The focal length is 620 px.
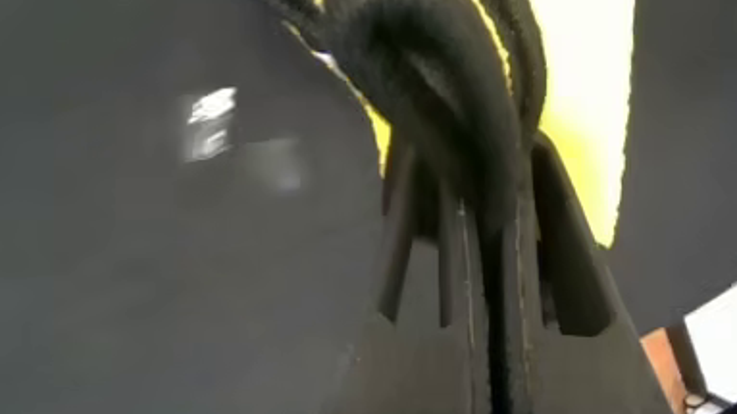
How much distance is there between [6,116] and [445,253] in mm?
230

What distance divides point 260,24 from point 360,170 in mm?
81

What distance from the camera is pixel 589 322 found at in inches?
3.58

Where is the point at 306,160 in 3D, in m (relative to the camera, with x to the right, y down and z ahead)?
(-0.028, -0.022, 0.294)

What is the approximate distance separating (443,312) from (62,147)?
225 mm

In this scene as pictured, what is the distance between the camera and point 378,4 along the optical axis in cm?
8.4

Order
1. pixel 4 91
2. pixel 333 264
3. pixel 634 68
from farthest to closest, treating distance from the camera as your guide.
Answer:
pixel 634 68, pixel 333 264, pixel 4 91

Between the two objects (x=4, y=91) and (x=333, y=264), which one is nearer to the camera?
(x=4, y=91)

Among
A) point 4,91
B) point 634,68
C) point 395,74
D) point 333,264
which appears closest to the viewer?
point 395,74

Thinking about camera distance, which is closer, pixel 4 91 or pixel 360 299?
pixel 4 91

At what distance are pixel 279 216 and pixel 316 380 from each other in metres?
0.08

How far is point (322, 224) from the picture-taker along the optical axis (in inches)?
11.76

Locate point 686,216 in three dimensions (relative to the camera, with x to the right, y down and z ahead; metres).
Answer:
(0.191, 0.006, 0.360)

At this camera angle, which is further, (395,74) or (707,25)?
(707,25)

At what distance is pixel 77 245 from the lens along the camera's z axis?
0.885ft

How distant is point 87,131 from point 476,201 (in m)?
0.22

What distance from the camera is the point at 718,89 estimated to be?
36.1cm

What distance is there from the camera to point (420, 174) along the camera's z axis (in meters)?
0.10

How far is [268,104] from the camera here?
0.29m

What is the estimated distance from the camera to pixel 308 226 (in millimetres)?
297

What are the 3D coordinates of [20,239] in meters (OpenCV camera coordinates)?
(-0.142, 0.013, 0.263)

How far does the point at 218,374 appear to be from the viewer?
0.954ft

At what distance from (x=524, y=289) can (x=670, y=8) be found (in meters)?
0.32
